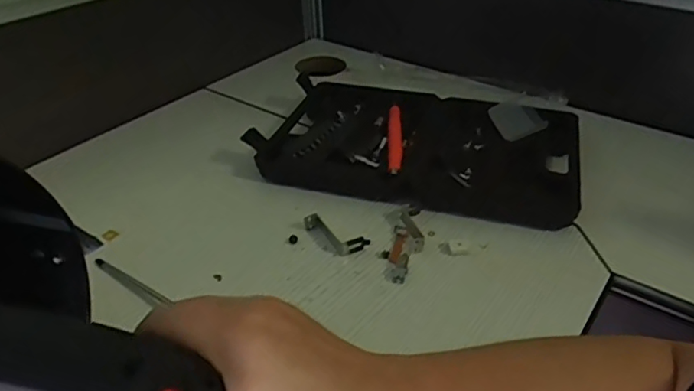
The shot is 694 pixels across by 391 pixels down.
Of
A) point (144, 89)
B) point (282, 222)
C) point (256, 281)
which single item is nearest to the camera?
point (256, 281)

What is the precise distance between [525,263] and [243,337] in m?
0.349

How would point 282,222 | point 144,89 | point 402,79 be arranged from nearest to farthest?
1. point 282,222
2. point 402,79
3. point 144,89

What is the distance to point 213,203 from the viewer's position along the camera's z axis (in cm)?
57.4

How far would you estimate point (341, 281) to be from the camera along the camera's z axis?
0.477m

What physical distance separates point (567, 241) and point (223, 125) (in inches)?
17.09

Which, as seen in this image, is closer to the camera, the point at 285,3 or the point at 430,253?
the point at 430,253

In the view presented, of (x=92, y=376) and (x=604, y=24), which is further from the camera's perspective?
(x=604, y=24)

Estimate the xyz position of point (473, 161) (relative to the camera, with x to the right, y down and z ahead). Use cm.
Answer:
(14.4, -3.9, 61.6)

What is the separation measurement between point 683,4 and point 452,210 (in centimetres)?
34.6

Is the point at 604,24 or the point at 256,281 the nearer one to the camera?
the point at 256,281

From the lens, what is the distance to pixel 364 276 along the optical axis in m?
0.484

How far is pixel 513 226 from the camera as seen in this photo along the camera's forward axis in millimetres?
524

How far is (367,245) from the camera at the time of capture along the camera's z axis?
0.510 meters

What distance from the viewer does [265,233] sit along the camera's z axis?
1.740ft

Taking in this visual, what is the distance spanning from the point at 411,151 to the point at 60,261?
38.3 cm

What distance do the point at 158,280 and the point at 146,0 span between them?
53.0cm

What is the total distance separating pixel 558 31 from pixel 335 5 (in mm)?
374

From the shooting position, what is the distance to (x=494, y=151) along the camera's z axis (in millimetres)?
636

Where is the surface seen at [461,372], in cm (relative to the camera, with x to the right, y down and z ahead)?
(5.6, 8.7, 26.4)

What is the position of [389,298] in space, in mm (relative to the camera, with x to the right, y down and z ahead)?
(36, 89, 467)

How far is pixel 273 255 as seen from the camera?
0.509 metres

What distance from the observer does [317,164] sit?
60.0 cm
